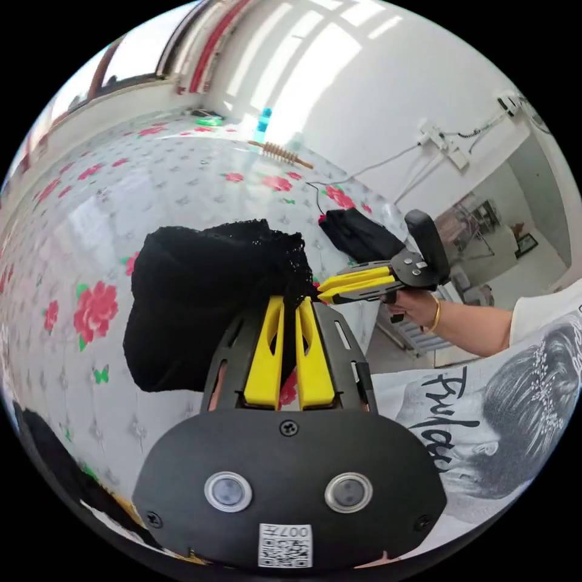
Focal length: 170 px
<question>What's the distance to pixel (382, 184) from the camera position (cm)?</question>
<answer>about 79.5 cm</answer>
<question>Distance between pixel (159, 194) and pixel (190, 169) please
In cm, please.</question>
<answer>about 19.0 cm</answer>
<question>Tell me if pixel (190, 169) is farther away than pixel (385, 161). Yes or no?</question>
<answer>no</answer>
<question>depth from camera for pixel (386, 281)
In cm, please.</question>
<answer>about 21.1 cm</answer>
